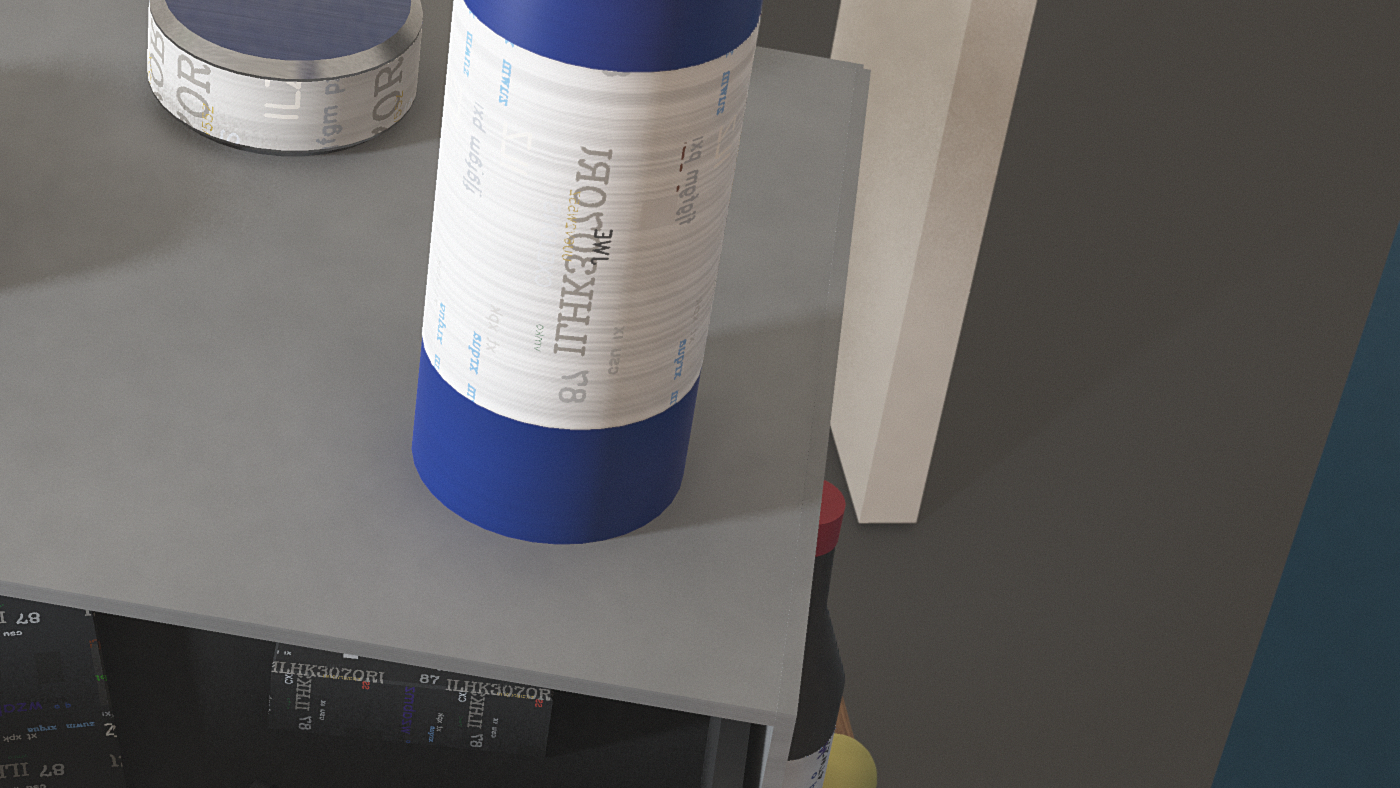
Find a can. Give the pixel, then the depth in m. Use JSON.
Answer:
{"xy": [285, 70], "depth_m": 0.922}

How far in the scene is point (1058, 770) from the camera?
2.486 m

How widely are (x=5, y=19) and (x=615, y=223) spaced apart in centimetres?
31.7

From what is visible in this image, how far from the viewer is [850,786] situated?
4.478 ft

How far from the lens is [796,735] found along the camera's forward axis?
4.083 ft

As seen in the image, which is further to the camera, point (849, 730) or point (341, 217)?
point (849, 730)

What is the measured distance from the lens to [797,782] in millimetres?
1264

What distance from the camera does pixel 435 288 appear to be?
0.796 meters

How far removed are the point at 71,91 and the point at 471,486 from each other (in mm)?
231

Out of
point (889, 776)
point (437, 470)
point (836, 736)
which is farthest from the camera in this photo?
point (889, 776)

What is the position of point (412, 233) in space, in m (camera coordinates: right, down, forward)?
(-0.087, -0.048, 0.921)

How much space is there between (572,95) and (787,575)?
160 millimetres

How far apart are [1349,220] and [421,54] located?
7.624ft

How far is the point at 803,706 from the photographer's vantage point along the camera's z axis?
123.8cm

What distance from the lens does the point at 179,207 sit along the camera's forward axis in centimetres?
91.6

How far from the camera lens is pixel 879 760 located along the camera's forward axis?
2.468 meters

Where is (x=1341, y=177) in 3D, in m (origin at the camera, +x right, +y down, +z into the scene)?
(0.685, -0.231, 3.256)

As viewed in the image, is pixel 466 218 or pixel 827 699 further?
pixel 827 699
